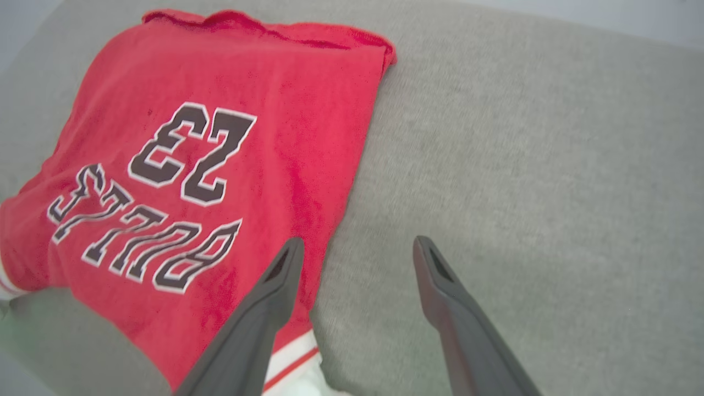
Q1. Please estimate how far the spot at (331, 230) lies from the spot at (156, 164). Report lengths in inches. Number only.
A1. 5.9

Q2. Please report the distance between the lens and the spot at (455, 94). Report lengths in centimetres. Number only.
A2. 21.0

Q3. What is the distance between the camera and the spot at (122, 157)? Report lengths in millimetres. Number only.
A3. 221

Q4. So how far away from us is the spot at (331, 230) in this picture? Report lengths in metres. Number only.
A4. 0.193

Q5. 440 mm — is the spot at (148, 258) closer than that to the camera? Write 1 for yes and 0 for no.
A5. 1

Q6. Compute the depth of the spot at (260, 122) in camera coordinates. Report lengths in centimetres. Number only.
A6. 20.7

